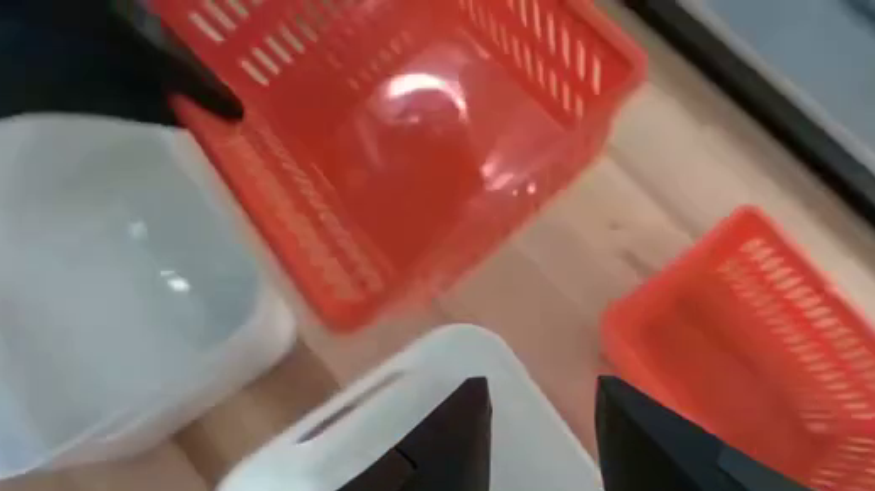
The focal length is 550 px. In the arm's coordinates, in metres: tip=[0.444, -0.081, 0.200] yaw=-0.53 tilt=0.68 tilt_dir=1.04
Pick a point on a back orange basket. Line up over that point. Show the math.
Back orange basket: pixel (774, 366)
Spot straight below the gripper: (515, 459)
Gap right in the picture ≈ 0.154 m
Gap up in the picture ≈ 0.053 m
Picture right, in the arm's axes = (cos(yaw), sin(yaw)) = (cos(-0.53), sin(-0.53)) = (0.863, -0.506)
Picture up, in the arm's axes = (-sin(yaw), cos(yaw)) = (0.506, 0.863)
Move = gap right × picture right + gap up × picture up = 0.154 × (0.863, -0.506) + 0.053 × (0.506, 0.863) = (0.160, -0.032) m
Target = tip + move = (0.444, -0.081) + (0.160, -0.032) = (0.604, -0.113) m
Length of the move = √(0.160² + (-0.032)²) = 0.163 m
Lined up before the move (within 0.02 m)? 0.163 ≥ 0.02, so no
